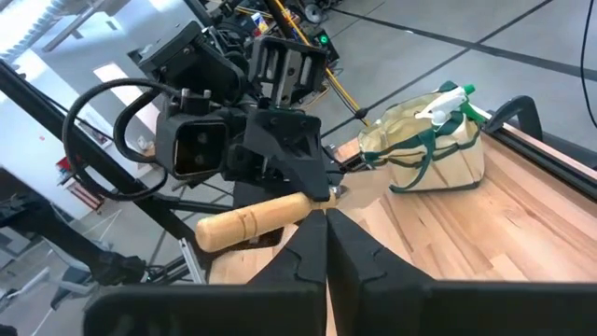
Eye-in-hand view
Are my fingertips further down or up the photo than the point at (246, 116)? down
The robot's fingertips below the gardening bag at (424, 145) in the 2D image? yes
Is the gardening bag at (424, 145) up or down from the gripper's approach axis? down
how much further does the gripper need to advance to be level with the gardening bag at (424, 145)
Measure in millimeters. around 370 mm
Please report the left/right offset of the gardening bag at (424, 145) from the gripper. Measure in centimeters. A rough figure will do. 20 cm to the right
